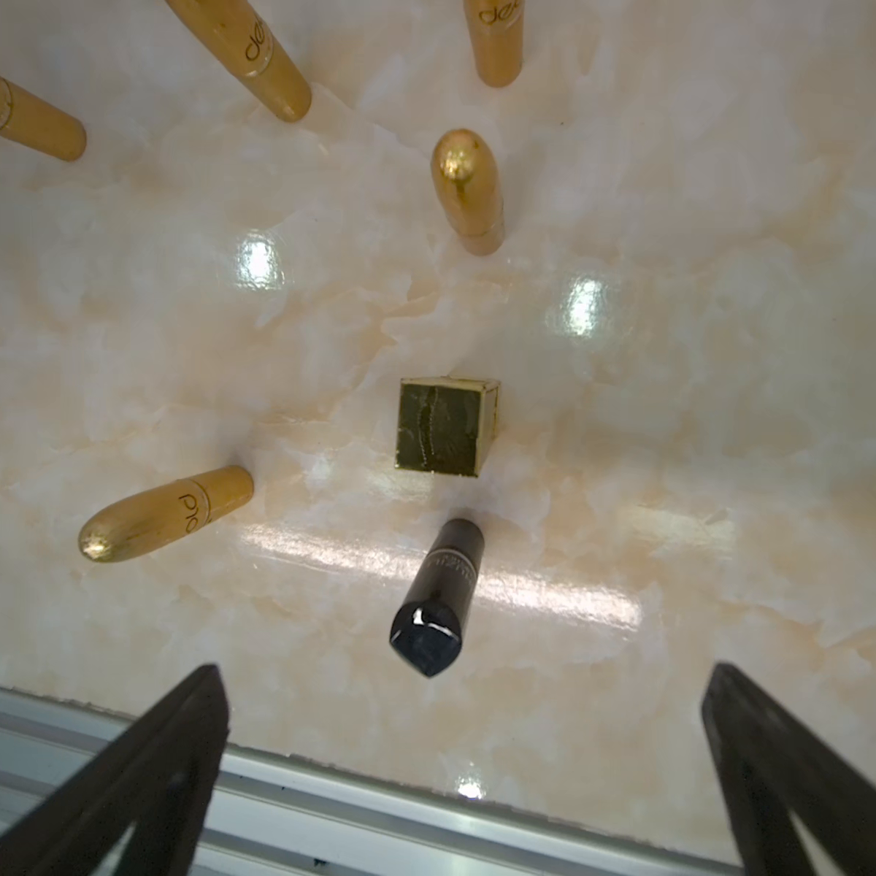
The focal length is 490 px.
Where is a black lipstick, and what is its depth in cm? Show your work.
Location: (441, 591)
Edges: (412, 581), (469, 609)
Size in the image = √((469 - 412)² + (609 - 581)²) = 64 px
Actual size ≈ 1.9 cm
Distance from the camera = focal length · actual size / size in the image = 490 · 1.9 / 64 = 14.5 cm
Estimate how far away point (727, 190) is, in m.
0.186
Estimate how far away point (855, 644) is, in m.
0.192
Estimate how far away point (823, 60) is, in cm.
17.9
